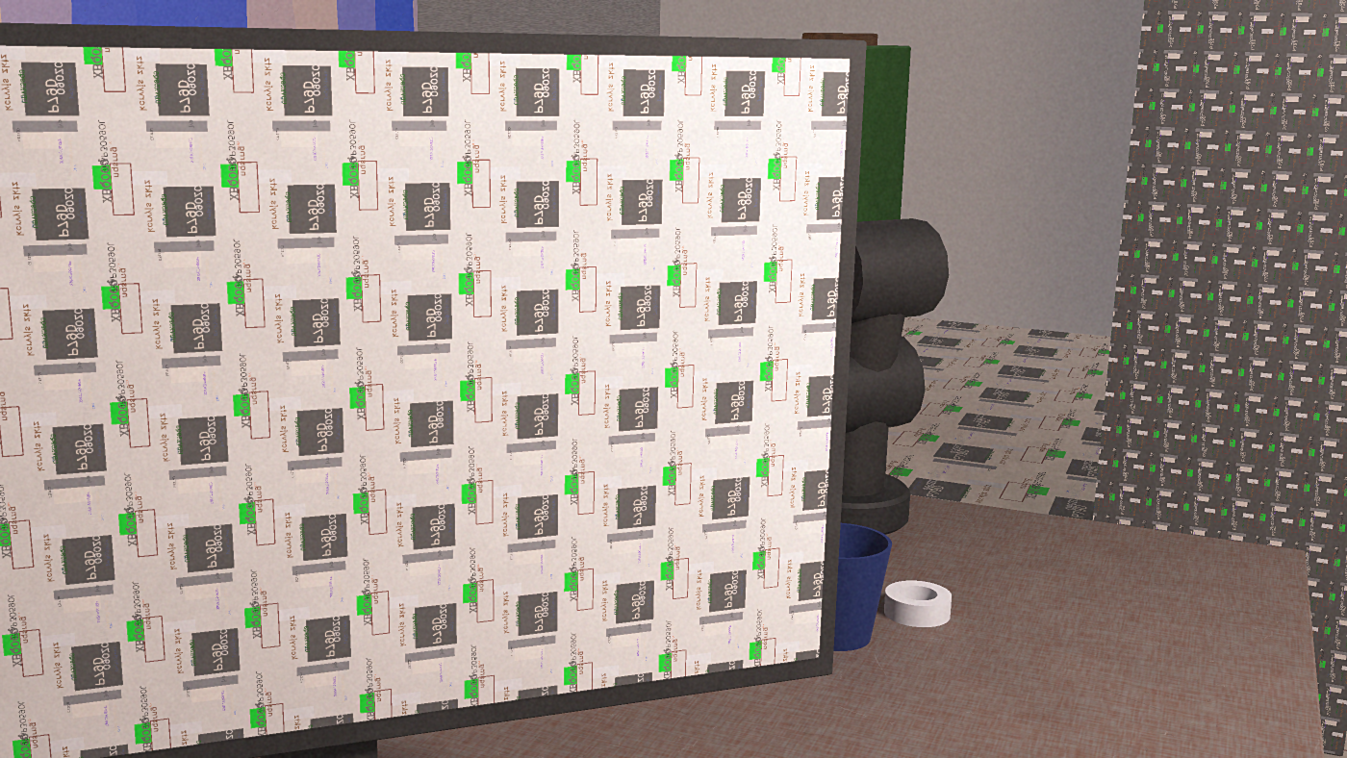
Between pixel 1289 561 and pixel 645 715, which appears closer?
pixel 645 715

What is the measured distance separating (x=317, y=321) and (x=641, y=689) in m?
0.257

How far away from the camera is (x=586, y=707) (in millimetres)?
734

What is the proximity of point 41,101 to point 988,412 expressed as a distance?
13.051 ft

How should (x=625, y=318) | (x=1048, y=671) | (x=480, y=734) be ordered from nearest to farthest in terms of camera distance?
1. (x=625, y=318)
2. (x=480, y=734)
3. (x=1048, y=671)

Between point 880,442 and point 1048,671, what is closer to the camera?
point 1048,671

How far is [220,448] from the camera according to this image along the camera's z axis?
639 millimetres

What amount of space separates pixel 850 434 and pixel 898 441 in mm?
2687

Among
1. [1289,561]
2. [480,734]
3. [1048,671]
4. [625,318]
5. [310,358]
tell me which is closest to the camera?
[310,358]

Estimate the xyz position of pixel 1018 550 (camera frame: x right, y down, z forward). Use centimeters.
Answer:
(33.1, 16.5, 136.5)

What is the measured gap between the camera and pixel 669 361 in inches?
27.69

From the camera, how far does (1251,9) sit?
6.969ft

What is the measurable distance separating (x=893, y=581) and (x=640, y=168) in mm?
702

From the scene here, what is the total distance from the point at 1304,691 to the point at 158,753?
0.837 metres

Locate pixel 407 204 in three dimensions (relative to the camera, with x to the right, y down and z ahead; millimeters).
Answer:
(-120, -79, 642)

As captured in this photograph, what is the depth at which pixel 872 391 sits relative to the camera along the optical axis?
136.6 centimetres

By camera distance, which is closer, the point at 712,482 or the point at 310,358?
the point at 310,358

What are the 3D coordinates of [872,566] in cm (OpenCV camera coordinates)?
(15.5, 14.6, 111.3)

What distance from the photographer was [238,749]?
676 mm

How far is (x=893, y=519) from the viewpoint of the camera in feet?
4.581

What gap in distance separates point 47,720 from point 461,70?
0.346 meters

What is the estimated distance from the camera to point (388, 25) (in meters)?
1.576

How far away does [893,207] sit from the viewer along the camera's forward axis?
2999mm
